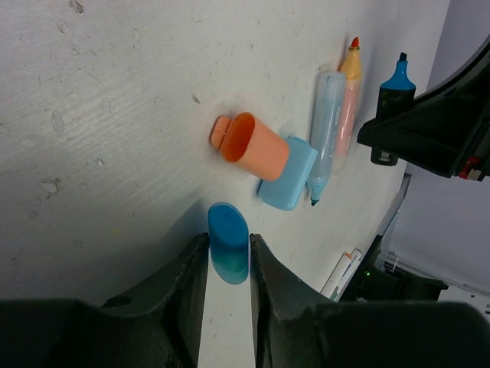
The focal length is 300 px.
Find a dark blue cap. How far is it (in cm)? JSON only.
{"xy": [228, 234], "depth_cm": 13.2}
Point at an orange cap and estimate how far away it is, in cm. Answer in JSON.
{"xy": [256, 146], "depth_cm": 13.1}
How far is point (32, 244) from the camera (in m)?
0.09
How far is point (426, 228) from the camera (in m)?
0.78
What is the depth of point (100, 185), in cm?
9.8
